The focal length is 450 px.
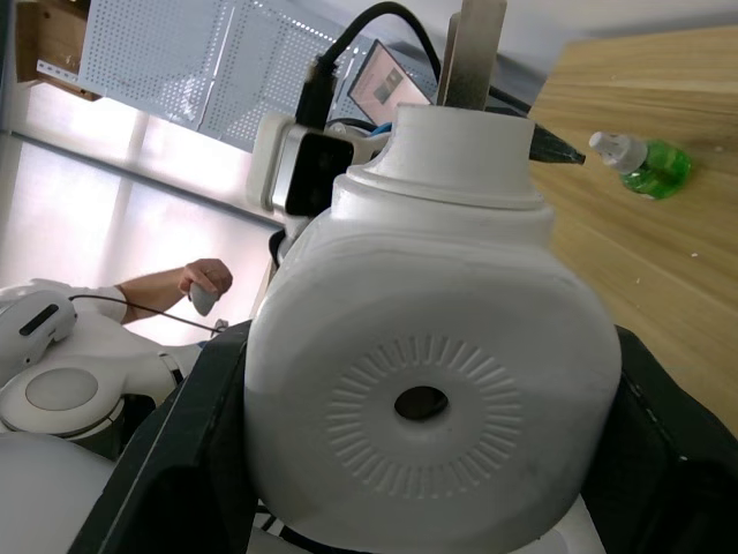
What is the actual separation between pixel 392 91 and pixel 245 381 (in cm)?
105.4

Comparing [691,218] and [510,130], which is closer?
[510,130]

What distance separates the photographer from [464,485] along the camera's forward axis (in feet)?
0.24

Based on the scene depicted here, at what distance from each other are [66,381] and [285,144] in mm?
238

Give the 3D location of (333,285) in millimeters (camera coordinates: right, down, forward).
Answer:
(-5, 1, 62)

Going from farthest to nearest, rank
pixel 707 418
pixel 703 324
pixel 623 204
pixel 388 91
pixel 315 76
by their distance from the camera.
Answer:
1. pixel 388 91
2. pixel 623 204
3. pixel 703 324
4. pixel 315 76
5. pixel 707 418

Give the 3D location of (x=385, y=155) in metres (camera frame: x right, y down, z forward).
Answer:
(0.003, -0.020, 0.073)

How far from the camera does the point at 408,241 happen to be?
0.06m

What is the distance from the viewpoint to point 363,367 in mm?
66

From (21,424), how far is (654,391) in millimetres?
345

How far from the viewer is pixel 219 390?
0.07 metres

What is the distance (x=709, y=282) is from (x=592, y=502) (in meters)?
0.28

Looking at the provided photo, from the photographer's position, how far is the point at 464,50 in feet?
0.23

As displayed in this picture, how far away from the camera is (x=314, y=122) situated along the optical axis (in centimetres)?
21.1

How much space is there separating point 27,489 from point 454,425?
8.84 inches

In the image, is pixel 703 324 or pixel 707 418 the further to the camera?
pixel 703 324

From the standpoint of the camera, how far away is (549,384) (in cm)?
6.6

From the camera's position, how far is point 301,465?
7.1 centimetres

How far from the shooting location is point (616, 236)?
380 millimetres

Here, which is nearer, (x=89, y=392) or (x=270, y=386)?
(x=270, y=386)

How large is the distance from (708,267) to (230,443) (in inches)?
13.17

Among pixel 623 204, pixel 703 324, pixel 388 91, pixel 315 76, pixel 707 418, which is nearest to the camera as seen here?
pixel 707 418

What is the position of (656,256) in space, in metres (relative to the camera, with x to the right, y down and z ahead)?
(0.214, -0.017, 0.334)
